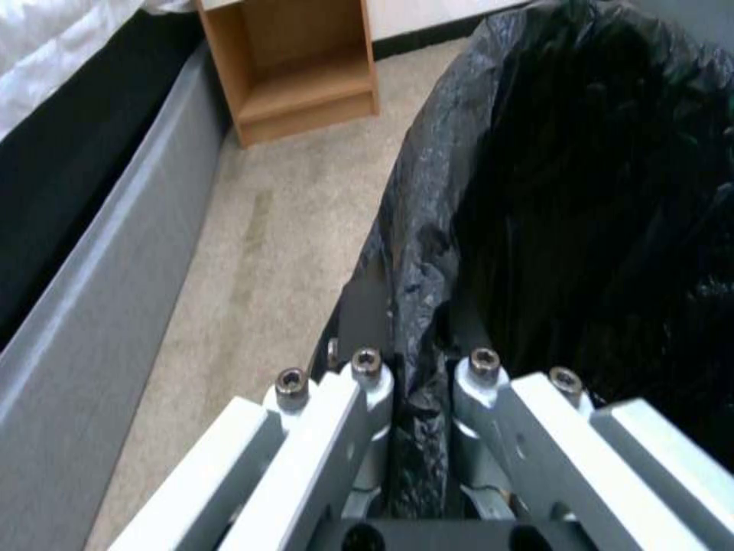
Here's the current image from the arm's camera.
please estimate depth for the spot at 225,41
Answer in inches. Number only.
38.3
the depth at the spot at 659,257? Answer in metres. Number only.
0.195
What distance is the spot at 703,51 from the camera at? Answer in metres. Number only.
0.155
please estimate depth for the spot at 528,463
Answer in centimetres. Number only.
7.4
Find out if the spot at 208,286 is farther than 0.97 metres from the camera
No.
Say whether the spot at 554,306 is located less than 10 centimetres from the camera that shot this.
No.
